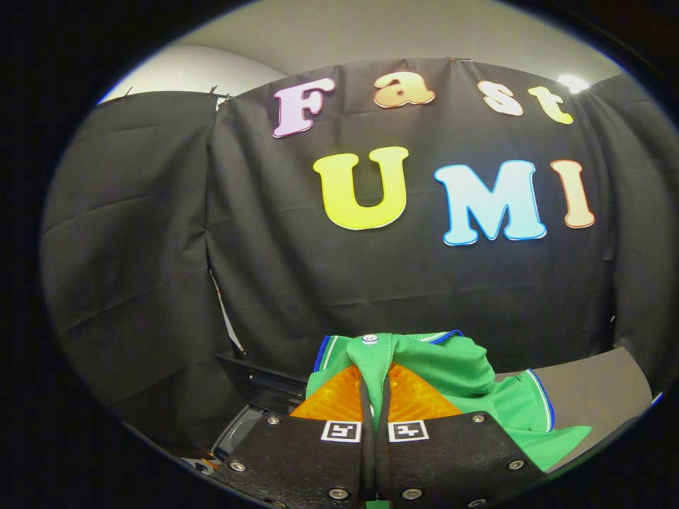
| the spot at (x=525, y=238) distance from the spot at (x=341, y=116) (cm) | 83 |
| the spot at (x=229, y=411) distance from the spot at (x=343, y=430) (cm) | 105 |
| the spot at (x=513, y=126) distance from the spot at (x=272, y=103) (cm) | 97 |
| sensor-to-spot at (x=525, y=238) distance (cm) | 57 |
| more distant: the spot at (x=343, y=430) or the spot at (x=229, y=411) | spot at (x=229, y=411) |
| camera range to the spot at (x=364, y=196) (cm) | 76 |
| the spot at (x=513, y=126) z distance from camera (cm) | 52 |
